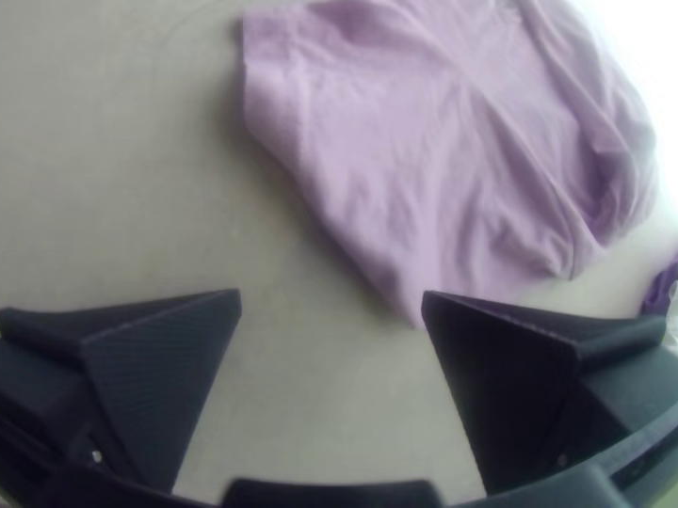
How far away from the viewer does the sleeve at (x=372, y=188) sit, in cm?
13.0 centimetres
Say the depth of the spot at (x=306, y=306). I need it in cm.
13.6 centimetres
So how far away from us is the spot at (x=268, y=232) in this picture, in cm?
13.1 centimetres
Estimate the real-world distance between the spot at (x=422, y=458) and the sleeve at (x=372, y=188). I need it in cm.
15.2 centimetres
